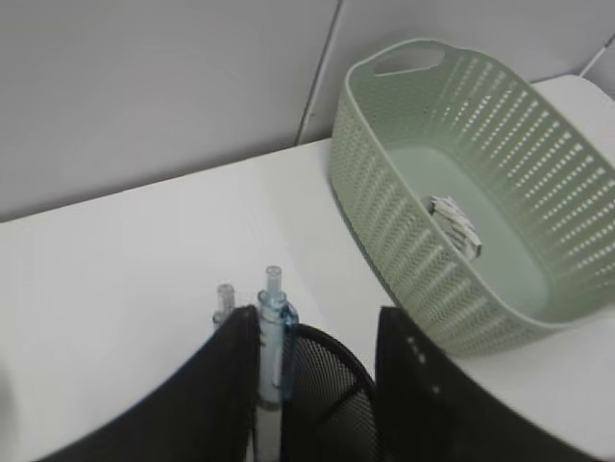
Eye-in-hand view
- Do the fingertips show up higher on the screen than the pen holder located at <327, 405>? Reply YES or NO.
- YES
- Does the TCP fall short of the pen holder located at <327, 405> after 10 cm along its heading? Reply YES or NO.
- NO
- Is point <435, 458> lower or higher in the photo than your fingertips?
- lower
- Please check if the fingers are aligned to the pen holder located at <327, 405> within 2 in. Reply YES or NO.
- NO
